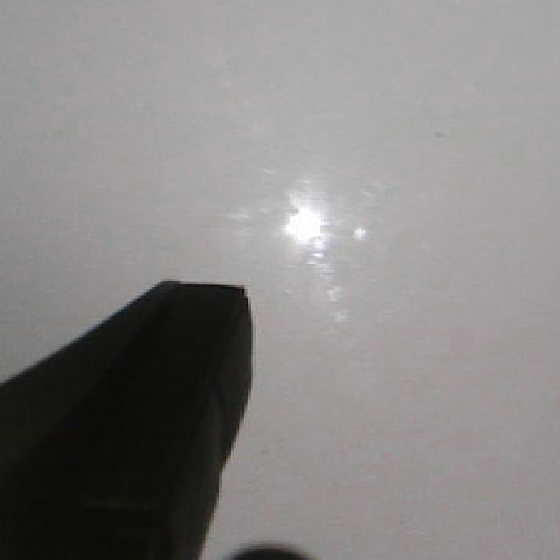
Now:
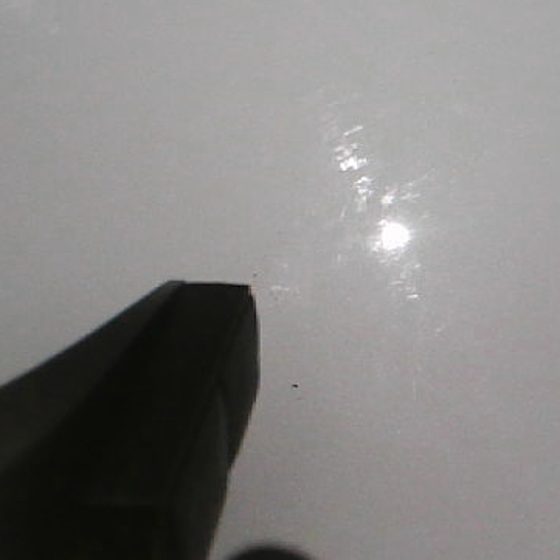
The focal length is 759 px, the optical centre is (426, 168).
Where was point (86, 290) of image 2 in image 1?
out of view
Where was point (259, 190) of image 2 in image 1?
hidden
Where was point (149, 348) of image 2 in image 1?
on the gripper
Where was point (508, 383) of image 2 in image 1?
out of view
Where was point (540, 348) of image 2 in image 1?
out of view
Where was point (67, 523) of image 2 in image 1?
on the gripper
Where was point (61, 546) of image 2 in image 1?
on the gripper
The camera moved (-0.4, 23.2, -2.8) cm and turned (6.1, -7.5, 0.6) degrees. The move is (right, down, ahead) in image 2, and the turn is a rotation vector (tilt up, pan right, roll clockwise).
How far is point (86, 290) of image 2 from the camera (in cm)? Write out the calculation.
In image 1: out of view, so can't triangulate
Depth by eye ≈ 43.3 cm
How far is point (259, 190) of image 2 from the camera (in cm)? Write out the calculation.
In image 1: hidden, so can't triangulate
Depth by eye ≈ 46.1 cm
